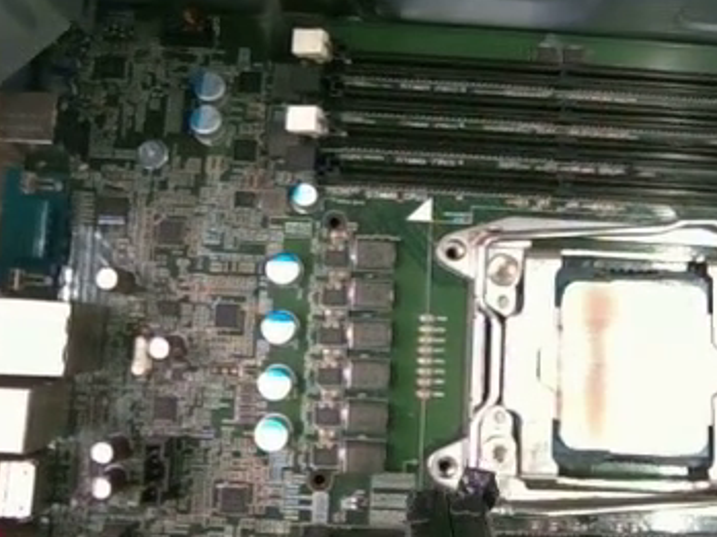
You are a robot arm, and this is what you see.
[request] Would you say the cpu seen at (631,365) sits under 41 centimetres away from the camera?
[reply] Yes.
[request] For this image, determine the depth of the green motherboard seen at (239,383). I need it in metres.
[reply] The green motherboard seen at (239,383) sits about 0.217 metres away.
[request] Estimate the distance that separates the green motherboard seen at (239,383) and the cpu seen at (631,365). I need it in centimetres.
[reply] My estimate is 10.2 centimetres.
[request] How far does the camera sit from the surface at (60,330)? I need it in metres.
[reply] It's about 0.188 metres away.
